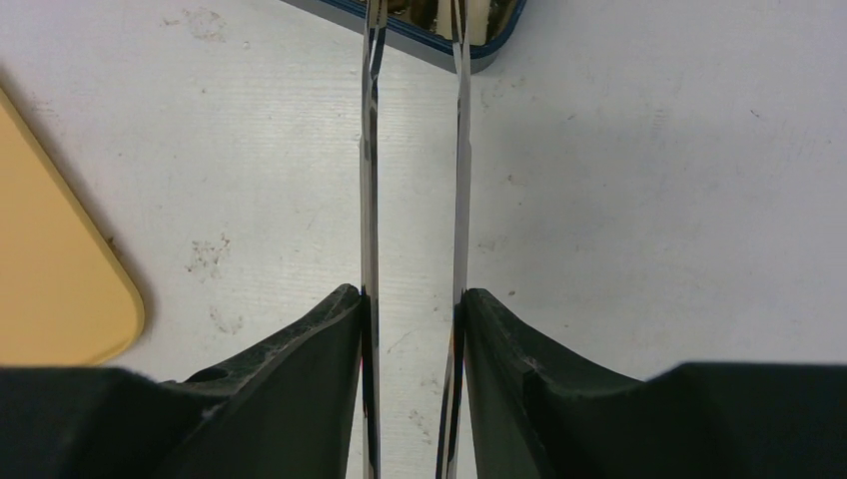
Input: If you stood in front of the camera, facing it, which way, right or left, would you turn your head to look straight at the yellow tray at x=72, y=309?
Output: right
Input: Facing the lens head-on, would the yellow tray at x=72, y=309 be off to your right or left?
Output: right
